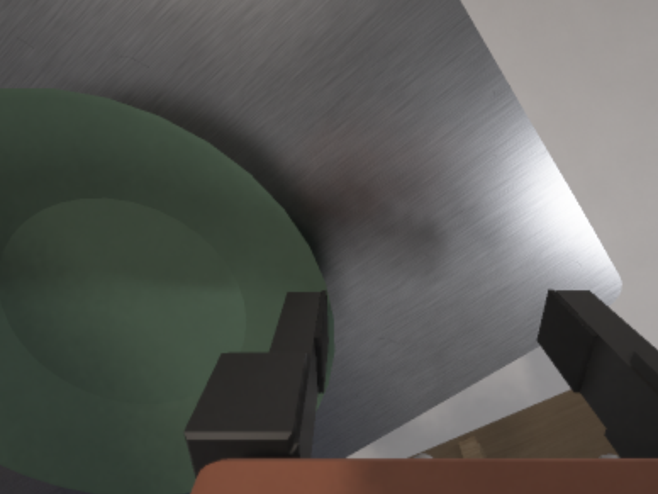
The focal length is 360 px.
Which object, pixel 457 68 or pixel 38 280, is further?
pixel 38 280

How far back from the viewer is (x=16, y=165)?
13.8 centimetres

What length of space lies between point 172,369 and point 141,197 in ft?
0.288

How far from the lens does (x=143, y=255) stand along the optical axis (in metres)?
0.160

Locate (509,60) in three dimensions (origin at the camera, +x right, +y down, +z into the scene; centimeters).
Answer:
(6.9, -7.1, 13.0)

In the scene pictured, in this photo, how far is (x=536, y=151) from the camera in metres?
0.140

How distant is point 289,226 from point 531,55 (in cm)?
11.2

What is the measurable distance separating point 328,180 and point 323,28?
0.056 metres

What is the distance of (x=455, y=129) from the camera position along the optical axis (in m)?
0.138

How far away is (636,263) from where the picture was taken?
162mm

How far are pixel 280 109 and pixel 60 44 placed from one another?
0.264 ft

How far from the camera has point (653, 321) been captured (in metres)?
0.174

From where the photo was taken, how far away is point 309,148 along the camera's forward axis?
0.143 metres

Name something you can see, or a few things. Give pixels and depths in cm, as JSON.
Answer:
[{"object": "plate", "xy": [87, 284], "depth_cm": 16.7}]

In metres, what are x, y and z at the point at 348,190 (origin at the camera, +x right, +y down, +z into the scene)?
(0.008, -0.024, 0.150)

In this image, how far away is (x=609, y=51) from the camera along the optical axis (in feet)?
0.417
